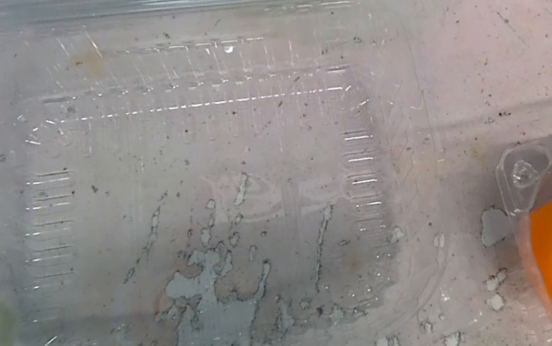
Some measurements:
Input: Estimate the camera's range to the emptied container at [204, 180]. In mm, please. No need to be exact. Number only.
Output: 259
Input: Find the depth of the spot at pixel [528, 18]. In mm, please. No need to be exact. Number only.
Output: 269
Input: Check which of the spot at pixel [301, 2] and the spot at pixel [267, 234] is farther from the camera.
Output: spot at pixel [301, 2]
